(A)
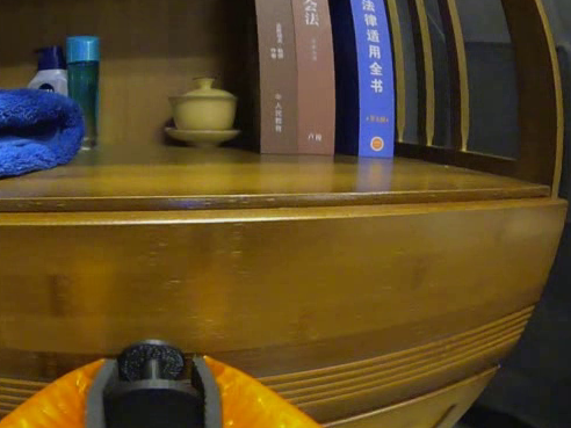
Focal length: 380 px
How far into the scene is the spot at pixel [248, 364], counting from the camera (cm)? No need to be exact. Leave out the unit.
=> 16
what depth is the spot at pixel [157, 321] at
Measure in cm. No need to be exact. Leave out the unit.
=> 14
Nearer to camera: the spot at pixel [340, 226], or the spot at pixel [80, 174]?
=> spot at pixel [340, 226]
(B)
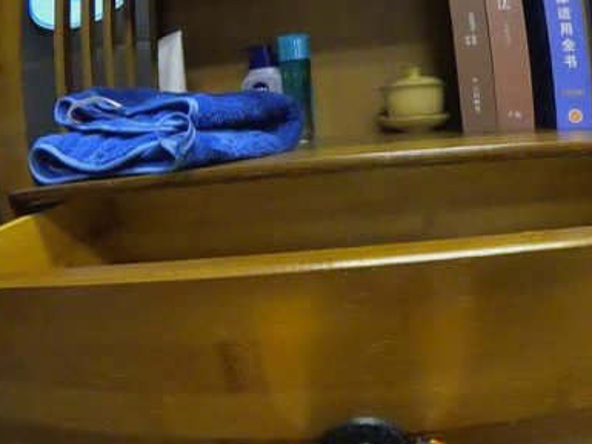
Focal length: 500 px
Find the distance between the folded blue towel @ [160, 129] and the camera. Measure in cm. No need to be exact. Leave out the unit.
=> 34
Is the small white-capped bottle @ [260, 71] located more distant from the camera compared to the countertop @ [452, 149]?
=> yes
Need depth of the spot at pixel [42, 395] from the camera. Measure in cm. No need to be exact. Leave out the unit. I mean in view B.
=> 16
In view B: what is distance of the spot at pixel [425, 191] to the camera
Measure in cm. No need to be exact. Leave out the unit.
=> 39
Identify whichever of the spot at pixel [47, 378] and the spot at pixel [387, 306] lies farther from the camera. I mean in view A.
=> spot at pixel [387, 306]
